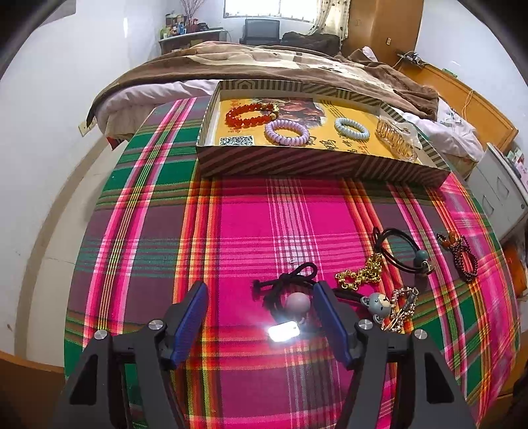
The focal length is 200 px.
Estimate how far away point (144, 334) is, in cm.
6.5
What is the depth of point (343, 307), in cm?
8.7
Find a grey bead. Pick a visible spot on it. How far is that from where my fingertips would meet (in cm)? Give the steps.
Where the fingertips would meet: pixel (261, 283), depth ≈ 13.1 cm
Grey bead: pixel (297, 302), depth ≈ 11.2 cm
Ahead = object depth - fingertip depth = 11.2 - 13.1 = -1.9 cm
Right of the fingertips ≈ 2.1 cm
Down from the fingertips ≈ 0.7 cm
Distance = √(ahead² + right² + down²) = √((-1.9)² + 2.1² + 0.7²) = 2.9 cm
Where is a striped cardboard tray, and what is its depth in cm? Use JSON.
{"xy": [297, 165], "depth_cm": 17.5}
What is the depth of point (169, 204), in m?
0.162
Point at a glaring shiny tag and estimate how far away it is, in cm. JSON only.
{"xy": [284, 330], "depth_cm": 10.7}
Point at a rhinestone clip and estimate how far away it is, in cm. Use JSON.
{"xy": [404, 305], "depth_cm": 11.2}
